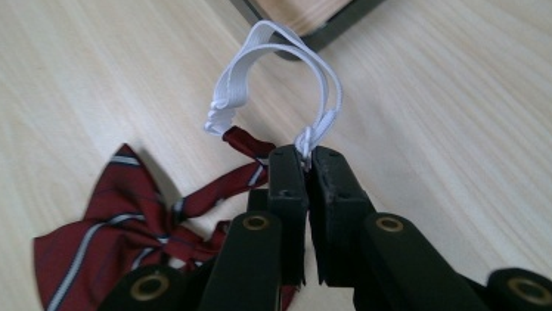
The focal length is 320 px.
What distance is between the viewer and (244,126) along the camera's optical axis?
191mm

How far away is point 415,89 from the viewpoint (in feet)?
0.614

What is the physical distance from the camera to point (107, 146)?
196 mm

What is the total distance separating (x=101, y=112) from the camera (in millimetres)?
199

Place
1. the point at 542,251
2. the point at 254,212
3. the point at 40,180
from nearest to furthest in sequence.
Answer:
the point at 254,212 → the point at 542,251 → the point at 40,180

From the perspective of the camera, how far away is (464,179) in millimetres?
179

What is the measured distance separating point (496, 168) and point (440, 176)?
0.100ft

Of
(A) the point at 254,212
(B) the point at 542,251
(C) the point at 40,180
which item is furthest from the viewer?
(C) the point at 40,180

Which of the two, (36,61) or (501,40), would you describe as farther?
(36,61)

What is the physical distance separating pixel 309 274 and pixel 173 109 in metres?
0.125

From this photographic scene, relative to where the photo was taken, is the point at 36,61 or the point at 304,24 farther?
the point at 36,61

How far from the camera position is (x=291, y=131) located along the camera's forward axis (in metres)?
0.188

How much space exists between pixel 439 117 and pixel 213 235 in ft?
0.476

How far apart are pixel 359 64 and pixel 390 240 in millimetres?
149

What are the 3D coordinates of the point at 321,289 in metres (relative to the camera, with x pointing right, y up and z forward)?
(0.025, -0.073, 0.177)

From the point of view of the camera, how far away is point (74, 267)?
18.0cm

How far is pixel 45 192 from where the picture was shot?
0.196 meters

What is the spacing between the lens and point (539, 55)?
0.183 meters

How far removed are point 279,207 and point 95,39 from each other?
199mm

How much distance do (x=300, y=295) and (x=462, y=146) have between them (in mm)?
123

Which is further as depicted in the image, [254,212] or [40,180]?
[40,180]

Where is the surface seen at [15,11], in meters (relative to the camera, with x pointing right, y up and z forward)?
(-0.179, 0.100, 0.214)

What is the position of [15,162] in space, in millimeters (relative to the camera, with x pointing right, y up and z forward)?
(-166, -5, 200)
